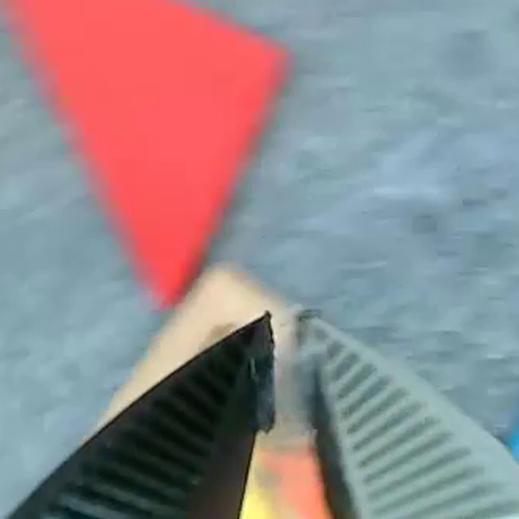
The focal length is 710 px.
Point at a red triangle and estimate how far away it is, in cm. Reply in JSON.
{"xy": [162, 88], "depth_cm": 16.4}
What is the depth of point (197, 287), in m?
0.179
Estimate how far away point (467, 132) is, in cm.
16.3
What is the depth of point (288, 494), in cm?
19.4
